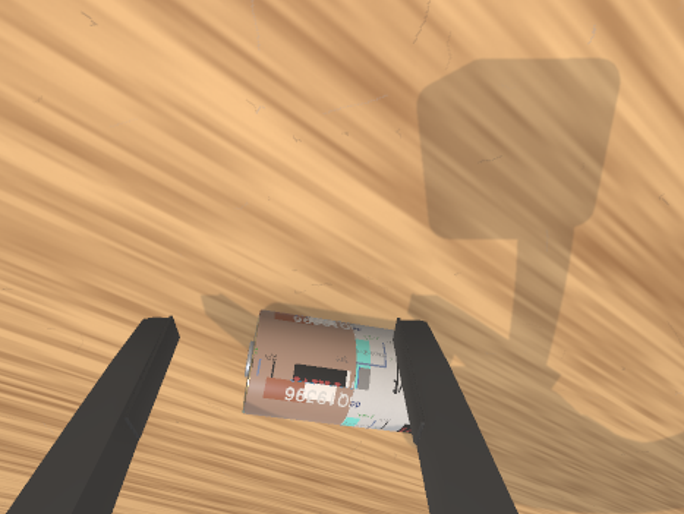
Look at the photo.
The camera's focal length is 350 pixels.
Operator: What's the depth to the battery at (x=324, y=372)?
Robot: 10.5 cm
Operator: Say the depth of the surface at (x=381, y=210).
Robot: 10.3 cm
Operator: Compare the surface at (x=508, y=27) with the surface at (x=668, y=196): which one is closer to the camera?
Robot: the surface at (x=508, y=27)
